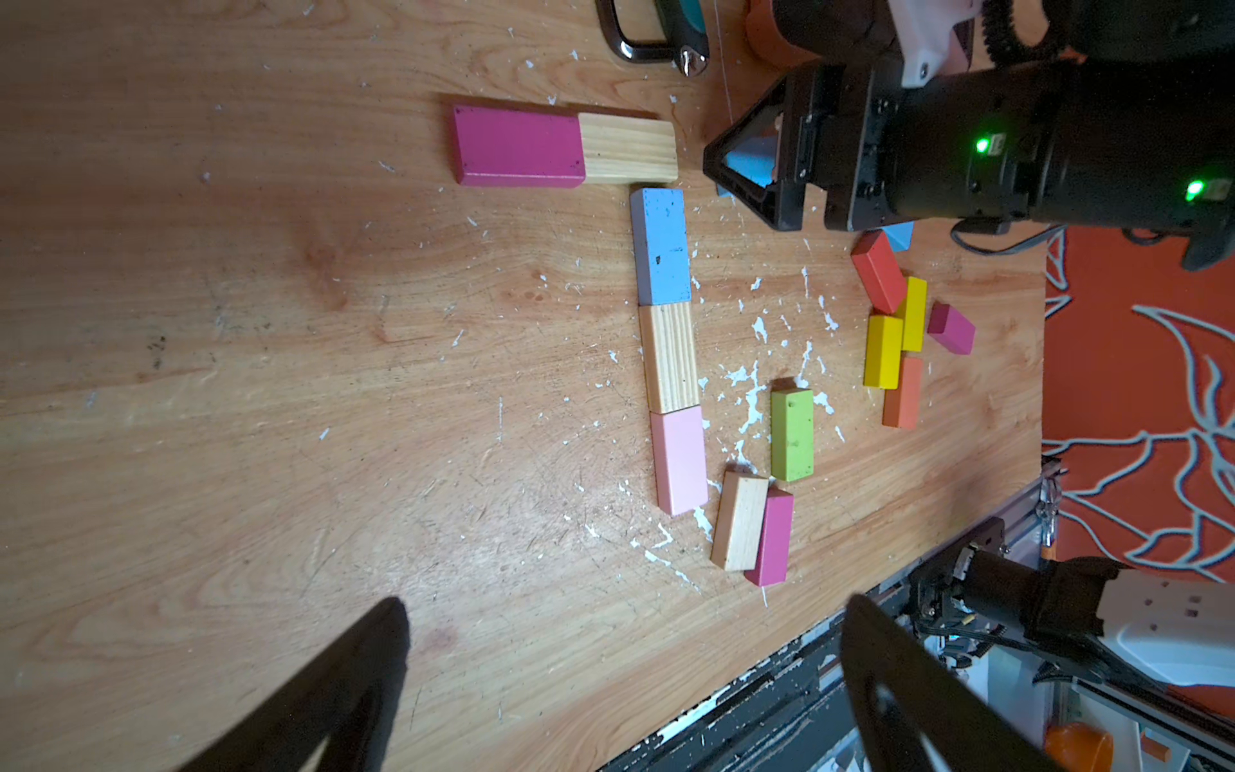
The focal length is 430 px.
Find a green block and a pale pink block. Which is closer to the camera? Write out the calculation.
Green block: at (791, 403), depth ~ 31.0 cm
Pale pink block: at (675, 427), depth ~ 26.0 cm
Comparison: 26.0 < 31.0
Closer: pale pink block
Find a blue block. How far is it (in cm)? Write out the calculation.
Pixel: (658, 204)
Opposite edges: (634, 247), (686, 243)
Span in pixels = sqrt((686 - 634)**2 + (247 - 243)**2) = 52 px
True span ~ 3.1 cm
Distance = focal length * true span / span in pixels = 430 * 3.1 / 52 = 25.6 cm
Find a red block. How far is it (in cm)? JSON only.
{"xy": [877, 266], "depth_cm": 34.9}
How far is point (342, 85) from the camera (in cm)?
17.8
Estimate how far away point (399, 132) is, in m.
0.19
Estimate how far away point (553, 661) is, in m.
0.24
